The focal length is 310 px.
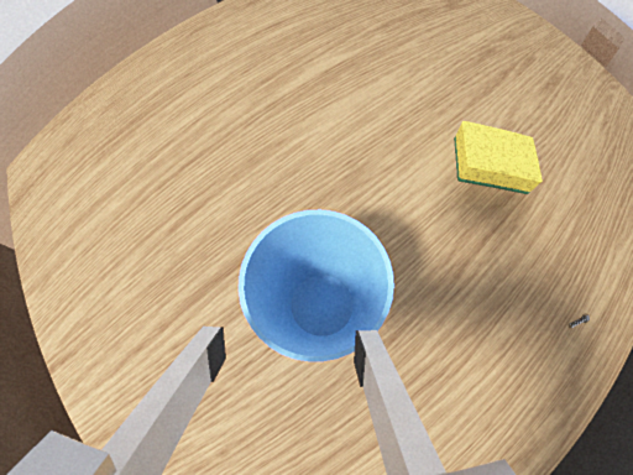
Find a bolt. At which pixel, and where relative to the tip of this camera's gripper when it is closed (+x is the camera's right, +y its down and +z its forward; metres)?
(580, 320), offset (0.296, 0.039, 0.105)

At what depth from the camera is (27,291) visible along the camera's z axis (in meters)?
0.295

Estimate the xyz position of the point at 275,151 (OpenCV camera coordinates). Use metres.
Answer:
(-0.046, -0.095, 0.334)

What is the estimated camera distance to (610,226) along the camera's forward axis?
282 millimetres

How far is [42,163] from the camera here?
36.6 cm

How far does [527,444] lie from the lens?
215 mm

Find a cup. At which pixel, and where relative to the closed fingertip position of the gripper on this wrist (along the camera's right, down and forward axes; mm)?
(315, 285), offset (12, -7, 141)

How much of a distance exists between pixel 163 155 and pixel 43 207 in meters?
0.221

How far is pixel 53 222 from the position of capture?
1.071ft

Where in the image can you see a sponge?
(496,158)

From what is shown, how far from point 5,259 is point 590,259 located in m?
1.049

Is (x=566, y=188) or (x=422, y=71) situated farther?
(x=422, y=71)

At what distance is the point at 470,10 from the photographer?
1.412 feet

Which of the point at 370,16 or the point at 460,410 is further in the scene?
the point at 370,16

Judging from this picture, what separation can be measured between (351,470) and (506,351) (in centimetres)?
18.2

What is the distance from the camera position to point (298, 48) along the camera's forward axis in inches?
15.51

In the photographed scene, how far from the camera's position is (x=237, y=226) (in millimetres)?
307

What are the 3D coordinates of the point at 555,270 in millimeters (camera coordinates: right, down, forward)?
(261, 36, 272)

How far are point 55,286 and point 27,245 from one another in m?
0.104

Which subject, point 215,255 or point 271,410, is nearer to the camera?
point 271,410
